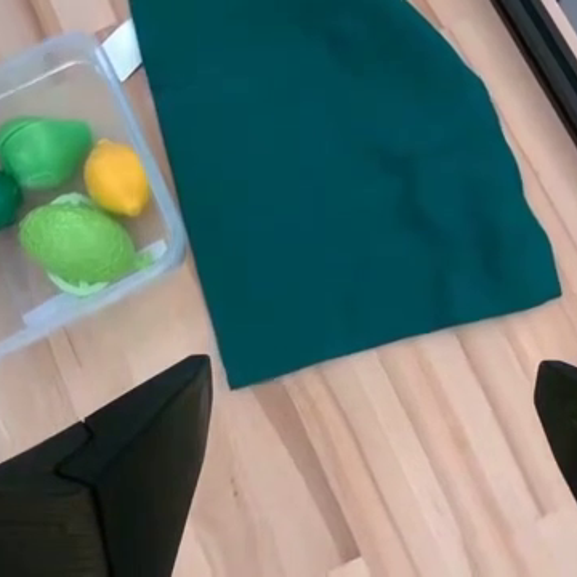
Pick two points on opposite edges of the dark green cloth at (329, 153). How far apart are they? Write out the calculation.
Actual size: about 22.4 cm
Edge pixels: (180, 195), (492, 109)
Apparent size = sqrt((492 - 180)^2 + (195 - 109)^2) = 324 px
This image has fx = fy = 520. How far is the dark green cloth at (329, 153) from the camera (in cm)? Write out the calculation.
Distance from the camera = focal length * actual size / apparent size = 520 * 22.4 / 324 = 36.0 cm
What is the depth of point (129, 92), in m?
0.39
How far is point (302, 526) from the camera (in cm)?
33.4
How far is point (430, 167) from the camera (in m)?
0.35
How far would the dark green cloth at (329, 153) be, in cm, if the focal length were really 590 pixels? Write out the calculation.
Distance from the camera = focal length * actual size / apparent size = 590 * 22.4 / 324 = 40.8 cm
